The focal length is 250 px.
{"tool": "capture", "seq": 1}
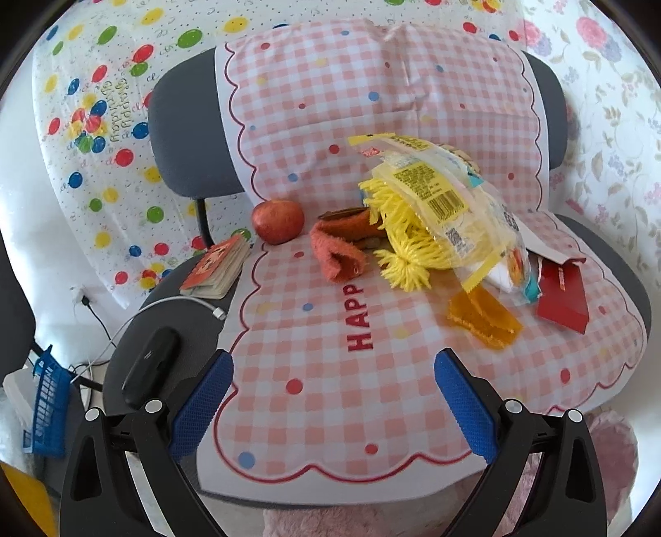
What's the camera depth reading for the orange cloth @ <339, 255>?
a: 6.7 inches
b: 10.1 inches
b
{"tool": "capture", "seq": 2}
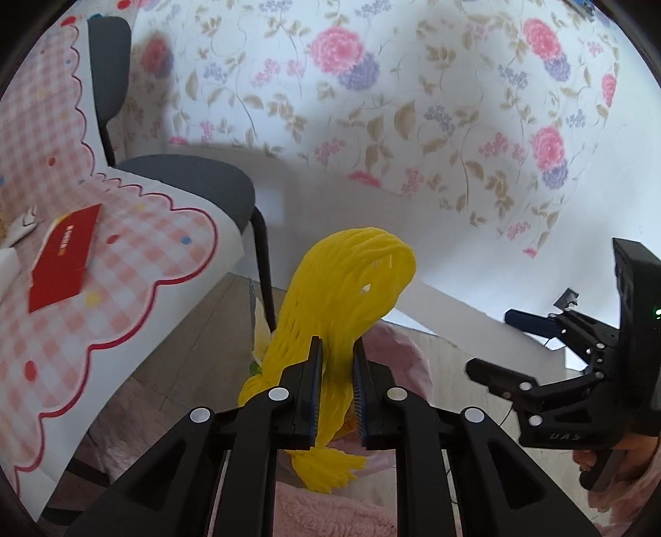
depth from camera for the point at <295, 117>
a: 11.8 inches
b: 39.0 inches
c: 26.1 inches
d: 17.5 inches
d
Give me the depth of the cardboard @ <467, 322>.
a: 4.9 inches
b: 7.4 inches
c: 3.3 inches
b
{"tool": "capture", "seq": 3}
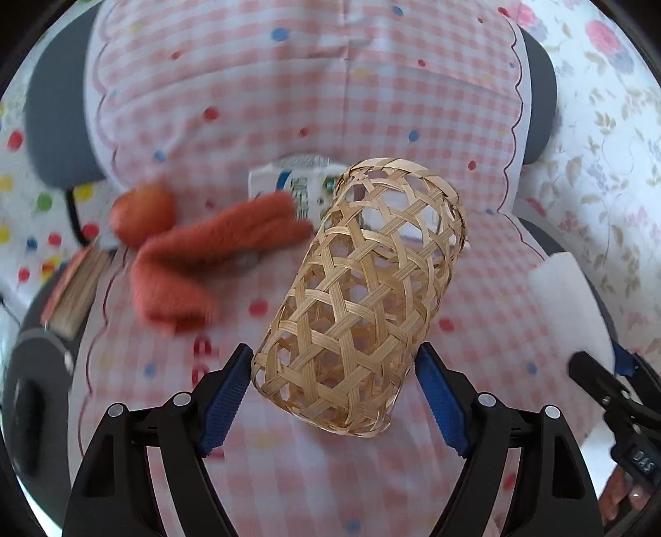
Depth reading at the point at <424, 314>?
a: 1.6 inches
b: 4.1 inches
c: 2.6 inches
b
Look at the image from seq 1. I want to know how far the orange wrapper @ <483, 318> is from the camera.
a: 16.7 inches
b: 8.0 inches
b
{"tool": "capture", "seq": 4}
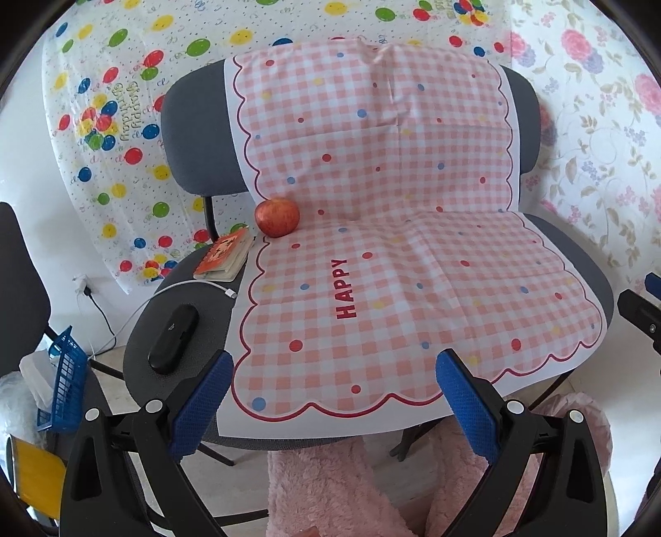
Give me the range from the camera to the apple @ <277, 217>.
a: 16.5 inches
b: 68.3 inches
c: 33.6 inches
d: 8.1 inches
a
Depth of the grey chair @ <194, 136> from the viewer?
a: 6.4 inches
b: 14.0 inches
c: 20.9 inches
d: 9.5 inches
b
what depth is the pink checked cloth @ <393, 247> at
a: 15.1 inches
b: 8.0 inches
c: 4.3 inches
a
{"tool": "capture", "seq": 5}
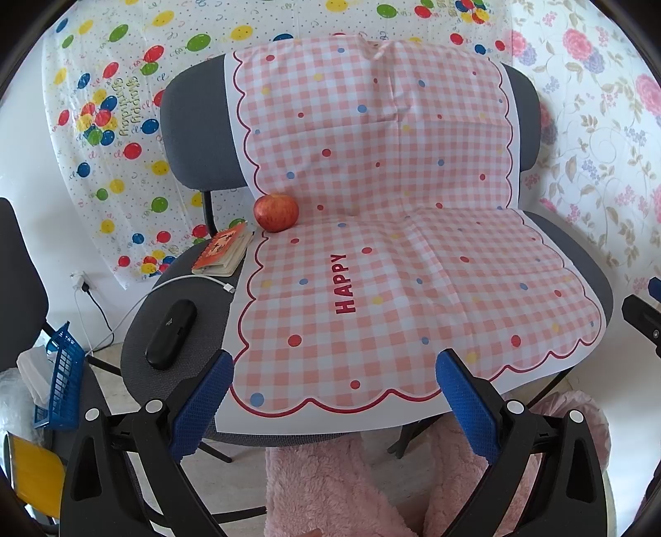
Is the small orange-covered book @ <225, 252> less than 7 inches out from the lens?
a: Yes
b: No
b
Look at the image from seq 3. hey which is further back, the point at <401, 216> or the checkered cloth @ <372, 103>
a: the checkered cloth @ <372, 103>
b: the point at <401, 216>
a
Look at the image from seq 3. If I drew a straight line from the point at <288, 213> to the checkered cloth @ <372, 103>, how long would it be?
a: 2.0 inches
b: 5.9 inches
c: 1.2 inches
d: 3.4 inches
b
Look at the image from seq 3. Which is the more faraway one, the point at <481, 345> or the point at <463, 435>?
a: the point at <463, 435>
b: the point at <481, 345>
b
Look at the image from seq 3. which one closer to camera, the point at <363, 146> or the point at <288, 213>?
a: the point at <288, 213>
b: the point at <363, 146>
a
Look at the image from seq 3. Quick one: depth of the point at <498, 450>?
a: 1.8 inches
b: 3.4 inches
a
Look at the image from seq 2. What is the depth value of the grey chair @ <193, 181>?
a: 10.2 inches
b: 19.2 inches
a
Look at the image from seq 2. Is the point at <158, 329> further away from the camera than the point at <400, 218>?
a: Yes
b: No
b
